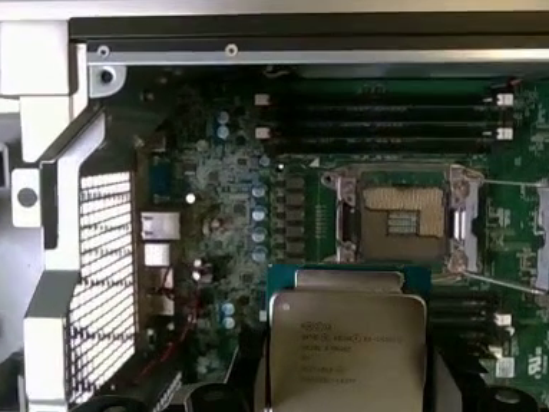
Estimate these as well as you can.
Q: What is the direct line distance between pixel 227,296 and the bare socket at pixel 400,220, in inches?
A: About 4.9 inches.
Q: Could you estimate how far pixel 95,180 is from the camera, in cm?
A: 29.4 centimeters or so.
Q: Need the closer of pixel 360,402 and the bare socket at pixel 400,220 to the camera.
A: Pixel 360,402 is in front.
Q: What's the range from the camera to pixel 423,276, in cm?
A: Close to 14.9 centimeters.
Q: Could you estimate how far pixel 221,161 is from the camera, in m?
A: Estimated at 0.373 meters.
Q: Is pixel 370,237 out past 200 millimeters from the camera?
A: yes
